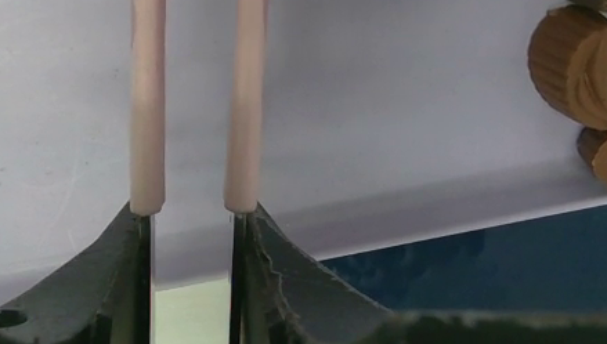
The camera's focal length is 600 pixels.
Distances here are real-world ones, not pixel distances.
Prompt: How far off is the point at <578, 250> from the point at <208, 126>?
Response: 13.6 centimetres

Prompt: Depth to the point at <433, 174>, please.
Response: 18.8 centimetres

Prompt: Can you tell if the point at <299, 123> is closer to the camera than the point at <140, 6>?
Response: no

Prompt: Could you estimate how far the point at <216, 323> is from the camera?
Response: 20.3 centimetres

